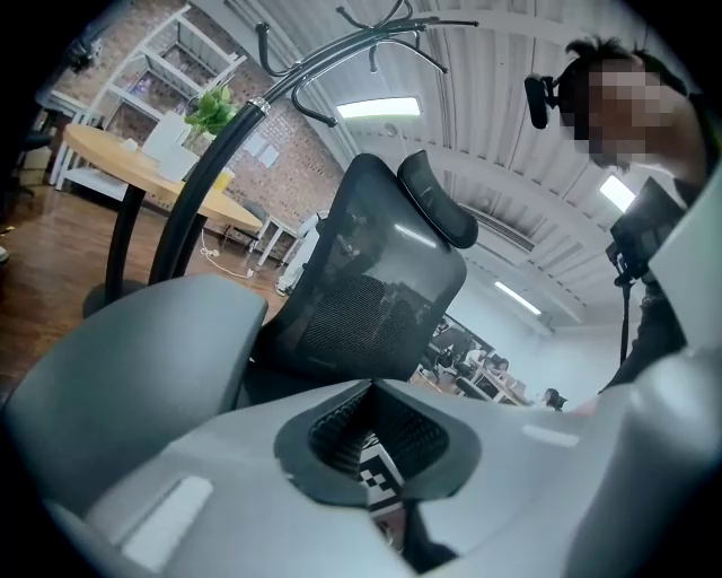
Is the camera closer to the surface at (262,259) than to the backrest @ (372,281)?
No
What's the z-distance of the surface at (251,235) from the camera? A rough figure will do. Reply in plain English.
The surface at (251,235) sits about 199cm away.
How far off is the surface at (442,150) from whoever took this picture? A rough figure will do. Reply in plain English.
I'd estimate 176cm.
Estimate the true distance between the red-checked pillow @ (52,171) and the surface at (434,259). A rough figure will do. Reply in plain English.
I don't see any red-checked pillow in this image.
